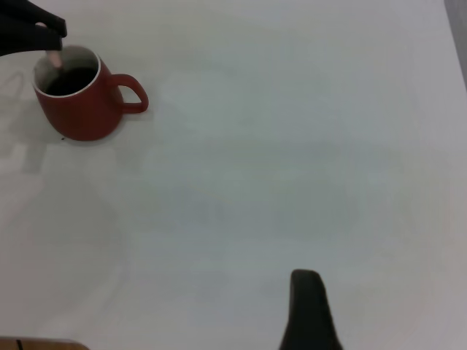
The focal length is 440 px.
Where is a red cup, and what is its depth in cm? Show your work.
Pixel: (86, 114)
Endpoints: (46, 115), (110, 73)
Size in pixels = sqrt((110 - 46)**2 + (115 - 73)**2) = 77 px
Real size ~ 9.2 cm
Distance = focal length * real size / size in pixels = 440 * 9.2 / 77 = 52.6 cm
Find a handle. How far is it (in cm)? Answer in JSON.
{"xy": [127, 80], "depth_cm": 53.4}
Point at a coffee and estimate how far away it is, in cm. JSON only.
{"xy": [70, 82], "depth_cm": 55.4}
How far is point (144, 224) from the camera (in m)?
0.507
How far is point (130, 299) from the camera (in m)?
0.466
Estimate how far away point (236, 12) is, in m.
0.676
